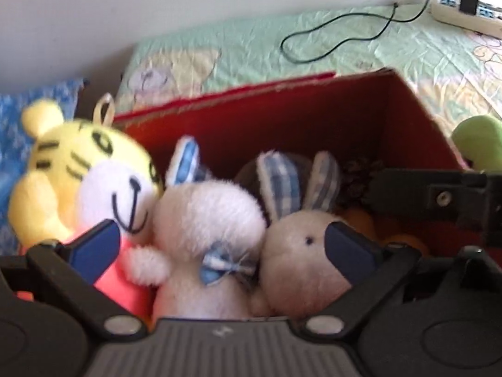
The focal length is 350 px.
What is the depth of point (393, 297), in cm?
7.1
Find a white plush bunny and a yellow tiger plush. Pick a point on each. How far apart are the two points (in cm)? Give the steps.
White plush bunny: pixel (208, 226), depth ≈ 19.4 cm
Yellow tiger plush: pixel (87, 174), depth ≈ 19.2 cm
Difference in the image plane ≈ 7.8 cm
Depth difference = 19.4 - 19.2 = 0.2 cm
Distance = √(difference in the image plane² + depth difference²) = √(7.8² + 0.2²) = 7.8 cm
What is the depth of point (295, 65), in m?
0.498
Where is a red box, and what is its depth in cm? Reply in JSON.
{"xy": [373, 115], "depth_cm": 27.9}
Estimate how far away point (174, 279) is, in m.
0.189
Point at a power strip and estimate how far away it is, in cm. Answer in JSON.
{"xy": [493, 23], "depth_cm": 46.5}
